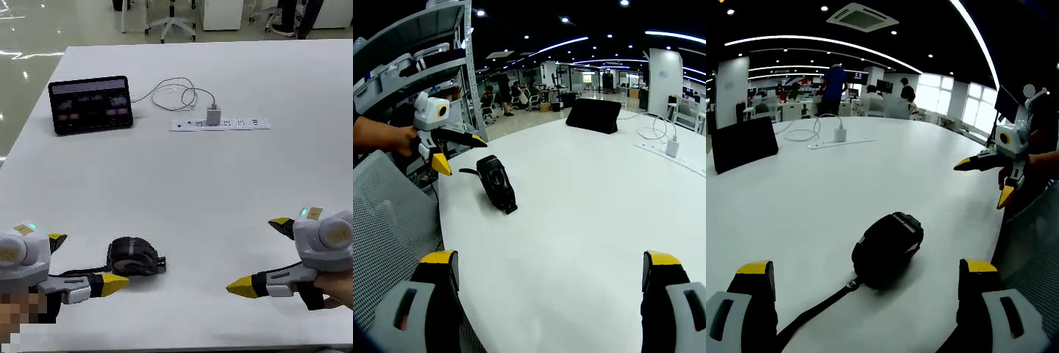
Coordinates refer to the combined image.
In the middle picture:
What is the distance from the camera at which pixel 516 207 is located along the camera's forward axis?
27.9cm

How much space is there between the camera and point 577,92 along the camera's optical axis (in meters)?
4.974

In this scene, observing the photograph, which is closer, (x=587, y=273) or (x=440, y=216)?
(x=587, y=273)

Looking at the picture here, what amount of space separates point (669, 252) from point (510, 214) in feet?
0.898

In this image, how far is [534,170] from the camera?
381mm

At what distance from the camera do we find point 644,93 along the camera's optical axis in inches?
149.67

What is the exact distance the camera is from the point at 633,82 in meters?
4.255

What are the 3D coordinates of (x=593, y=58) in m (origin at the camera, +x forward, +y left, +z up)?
(4.698, -2.454, 4.909)

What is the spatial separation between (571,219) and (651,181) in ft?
0.703

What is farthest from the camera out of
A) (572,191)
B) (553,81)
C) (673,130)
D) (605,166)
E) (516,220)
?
(553,81)

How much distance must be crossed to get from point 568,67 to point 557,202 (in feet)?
21.661

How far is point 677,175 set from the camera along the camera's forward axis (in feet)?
0.854

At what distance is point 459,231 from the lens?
25.2 centimetres

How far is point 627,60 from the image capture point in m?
3.925

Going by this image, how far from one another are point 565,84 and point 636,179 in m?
6.107

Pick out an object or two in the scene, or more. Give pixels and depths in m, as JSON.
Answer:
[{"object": "tape measure", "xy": [495, 183], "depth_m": 0.267}]

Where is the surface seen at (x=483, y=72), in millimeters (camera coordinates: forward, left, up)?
(5183, 2000, 4252)

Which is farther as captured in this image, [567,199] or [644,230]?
[567,199]
